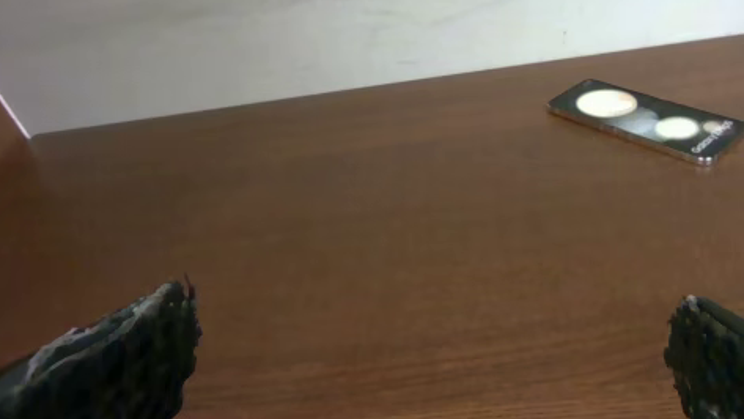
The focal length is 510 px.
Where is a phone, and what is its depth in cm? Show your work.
Location: (691, 133)
Edges: (557, 96), (732, 145)
Apparent size = √((732 - 557)² + (145 - 96)²) = 182 px
Real size ≈ 16.5 cm
Distance from the camera = focal length · real size / apparent size = 510 · 16.5 / 182 = 46.2 cm
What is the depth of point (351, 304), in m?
0.331
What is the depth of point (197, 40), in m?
0.602
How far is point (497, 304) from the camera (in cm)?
31.3
